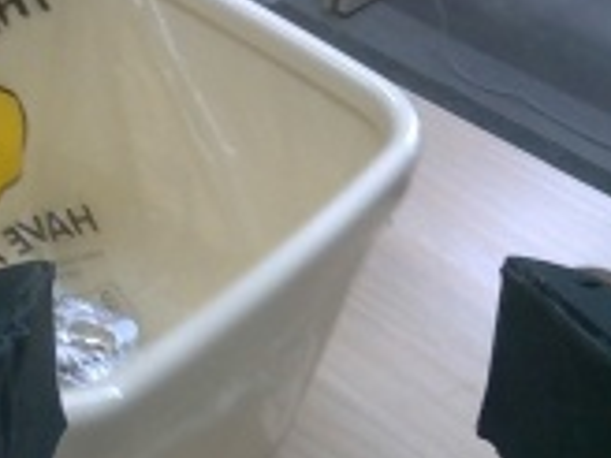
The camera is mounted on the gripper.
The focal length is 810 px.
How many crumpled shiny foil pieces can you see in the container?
Just one
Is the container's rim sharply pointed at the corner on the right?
No, the rim's corner on the right is rounded.
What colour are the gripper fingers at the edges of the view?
Black or very dark grey
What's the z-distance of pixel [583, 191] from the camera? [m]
Approximately 0.476 metres.
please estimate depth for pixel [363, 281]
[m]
Somewhere near 0.392 metres.
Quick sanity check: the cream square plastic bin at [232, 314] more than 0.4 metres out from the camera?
nope
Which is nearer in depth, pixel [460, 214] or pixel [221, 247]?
Pixel [221, 247] is in front.
